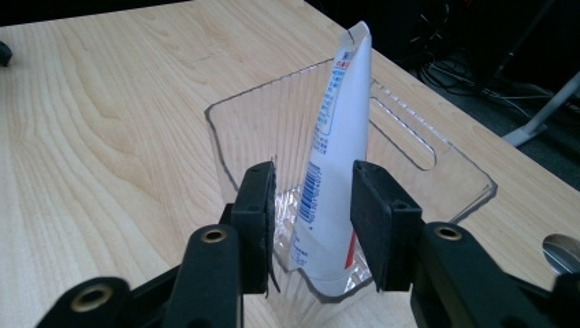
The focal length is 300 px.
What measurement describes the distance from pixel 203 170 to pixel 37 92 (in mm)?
195

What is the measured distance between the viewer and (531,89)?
1652 millimetres

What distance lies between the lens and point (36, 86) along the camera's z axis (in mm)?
297

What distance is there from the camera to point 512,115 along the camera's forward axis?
148.6 cm

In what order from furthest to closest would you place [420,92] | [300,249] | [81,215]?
[420,92] → [81,215] → [300,249]

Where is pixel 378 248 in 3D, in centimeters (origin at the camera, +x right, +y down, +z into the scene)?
(2.3, 2.2, 7.6)

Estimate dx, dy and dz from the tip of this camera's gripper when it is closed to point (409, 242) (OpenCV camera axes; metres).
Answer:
(0.020, 0.012, -0.041)

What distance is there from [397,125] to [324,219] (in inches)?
3.01

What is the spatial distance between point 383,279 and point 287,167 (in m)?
0.15

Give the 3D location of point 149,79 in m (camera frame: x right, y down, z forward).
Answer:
(-0.153, -0.092, 0.323)

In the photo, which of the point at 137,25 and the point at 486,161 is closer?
the point at 486,161

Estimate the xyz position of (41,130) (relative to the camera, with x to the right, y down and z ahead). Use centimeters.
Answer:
(-22.0, -3.0, 26.2)

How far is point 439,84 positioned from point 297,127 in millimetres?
1667

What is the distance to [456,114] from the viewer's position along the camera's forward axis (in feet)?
1.14

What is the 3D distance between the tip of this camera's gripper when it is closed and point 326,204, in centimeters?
1.8

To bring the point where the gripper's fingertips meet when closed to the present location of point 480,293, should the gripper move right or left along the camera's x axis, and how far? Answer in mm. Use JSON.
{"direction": "right", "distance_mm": 24}

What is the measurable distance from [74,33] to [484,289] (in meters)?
0.47

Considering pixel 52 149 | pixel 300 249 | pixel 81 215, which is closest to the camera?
pixel 300 249

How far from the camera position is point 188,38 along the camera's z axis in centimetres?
38.6

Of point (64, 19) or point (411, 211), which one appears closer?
point (411, 211)

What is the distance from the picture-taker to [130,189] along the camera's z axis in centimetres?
23.5

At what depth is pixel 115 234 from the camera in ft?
0.69

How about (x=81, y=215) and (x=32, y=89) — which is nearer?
(x=81, y=215)

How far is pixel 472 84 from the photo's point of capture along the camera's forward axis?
1614 millimetres

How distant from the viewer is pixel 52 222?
21.1cm

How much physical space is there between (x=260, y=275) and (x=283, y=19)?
0.45m

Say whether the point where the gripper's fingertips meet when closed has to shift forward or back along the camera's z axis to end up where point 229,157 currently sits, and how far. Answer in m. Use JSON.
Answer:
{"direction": "forward", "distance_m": 0.058}
